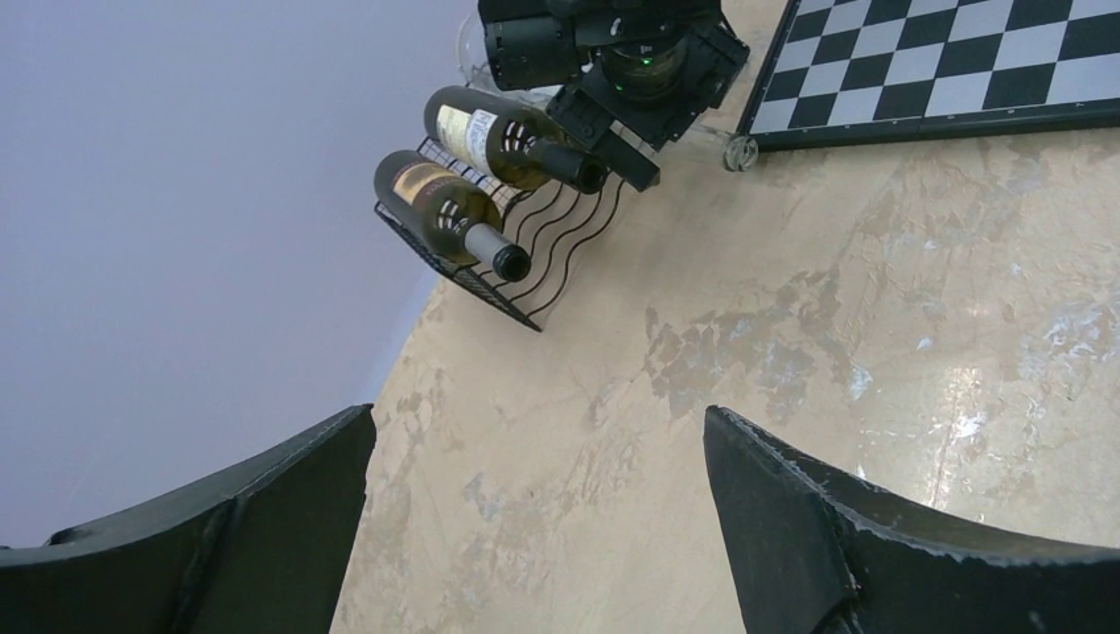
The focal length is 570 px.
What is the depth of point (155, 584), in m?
0.067
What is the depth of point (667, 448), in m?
0.457
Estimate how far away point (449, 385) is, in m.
0.668
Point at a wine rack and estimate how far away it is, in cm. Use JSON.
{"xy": [558, 218], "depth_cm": 67.6}
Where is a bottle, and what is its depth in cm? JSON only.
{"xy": [437, 204], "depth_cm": 50.3}
